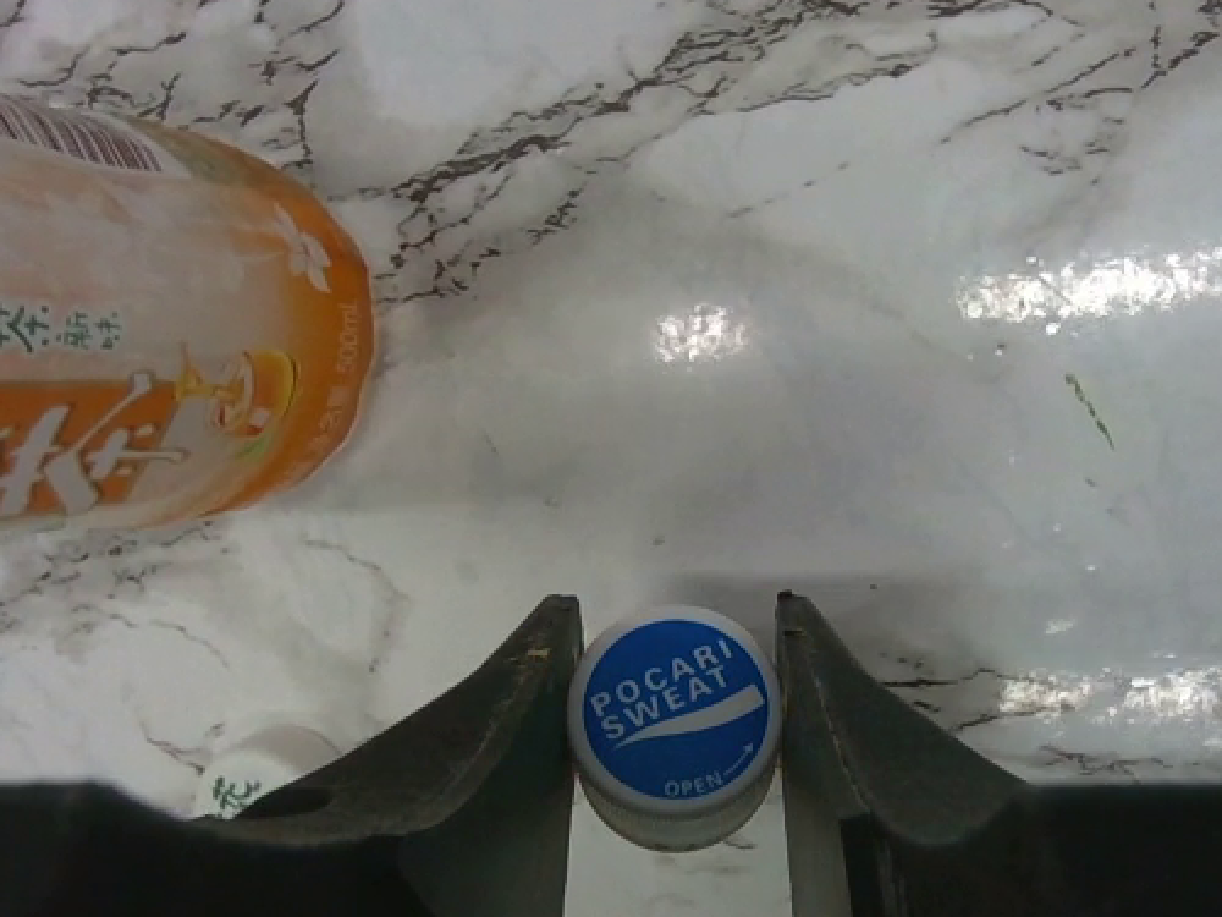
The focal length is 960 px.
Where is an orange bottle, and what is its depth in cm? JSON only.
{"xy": [152, 306], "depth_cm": 12.0}
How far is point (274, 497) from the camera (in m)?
0.19
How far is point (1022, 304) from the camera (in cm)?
15.4
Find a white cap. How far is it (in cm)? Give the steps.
Location: (673, 700)
Edge pixels: (675, 607), (675, 849)
Size in pixels = 849 - 607 = 242 px
True size ≈ 3.2 cm
Depth = focal length × true size / size in pixels = 960 × 3.2 / 242 = 12.7 cm
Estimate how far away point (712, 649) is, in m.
0.13
